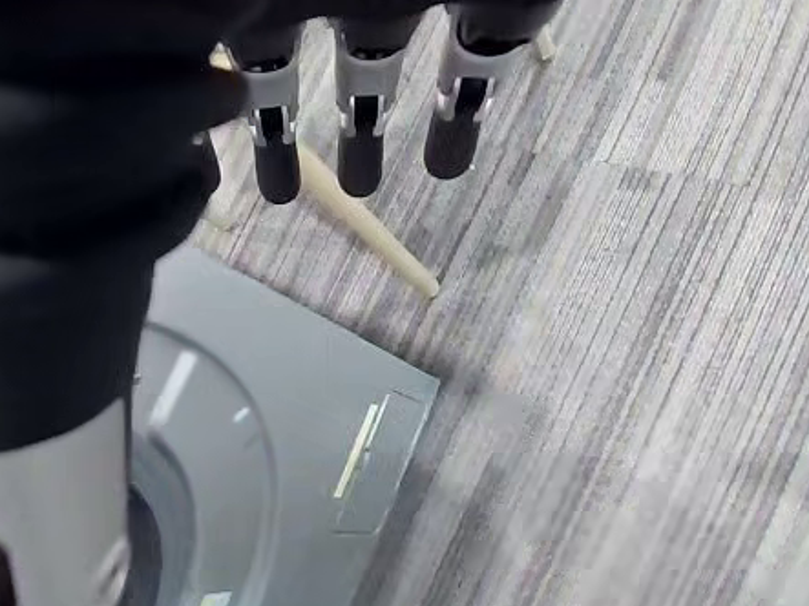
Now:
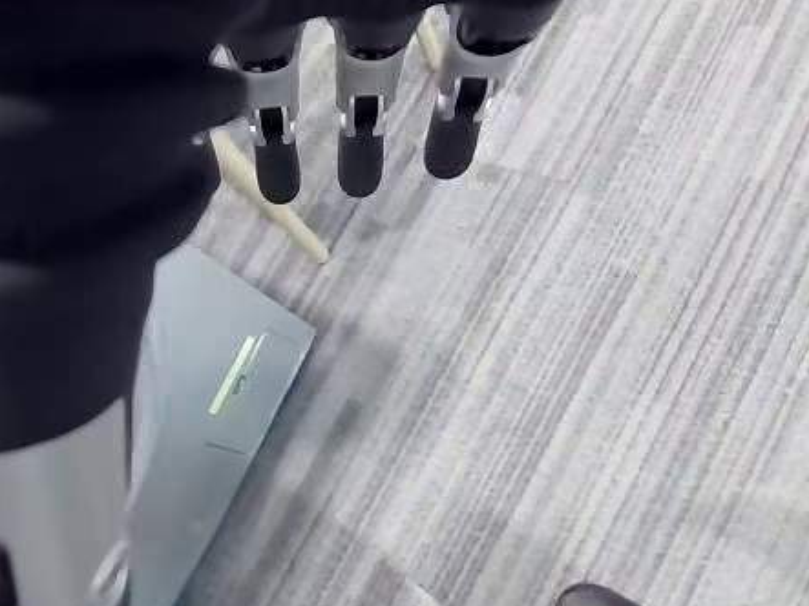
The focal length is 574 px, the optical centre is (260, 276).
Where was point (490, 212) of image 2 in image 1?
[646, 227]
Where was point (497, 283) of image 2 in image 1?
[669, 316]
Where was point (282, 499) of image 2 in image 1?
[417, 582]
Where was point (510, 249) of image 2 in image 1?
[680, 272]
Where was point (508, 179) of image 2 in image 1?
[665, 185]
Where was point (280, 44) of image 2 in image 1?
on the gripper
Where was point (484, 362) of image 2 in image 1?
[665, 417]
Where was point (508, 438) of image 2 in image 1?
[711, 517]
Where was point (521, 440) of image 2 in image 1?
[729, 520]
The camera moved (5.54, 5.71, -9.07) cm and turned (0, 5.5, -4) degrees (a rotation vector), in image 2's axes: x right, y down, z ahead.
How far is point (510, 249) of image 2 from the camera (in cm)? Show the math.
In image 1: (680, 272)
Lens distortion: small
With the camera's turn undone = (680, 272) rotated by (0, -5.5, 4) degrees = (600, 298)
Shift in x = 600 - 510 = 90 px
Pixels from centre = 600 - 260 = 340 px
Depth = (focal length * move right - pixels from centre * move ahead) / shift = (574 * 5.54 - 340 * (-9.07)) / 90 = (3179.96 - (-3083.8)) / 90 = 6263.76 / 90 = 69.6 cm
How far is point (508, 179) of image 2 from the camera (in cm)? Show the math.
In image 1: (665, 185)
Lens distortion: small
With the camera's turn undone = (665, 185) rotated by (0, -5.5, 4) degrees = (592, 215)
Shift in x = 592 - 508 = 84 px
Pixels from centre = 592 - 260 = 332 px
Depth = (focal length * move right - pixels from centre * move ahead) / shift = (574 * 5.54 - 332 * (-9.07)) / 84 = (3179.96 - (-3011.24)) / 84 = 6191.2 / 84 = 73.7 cm
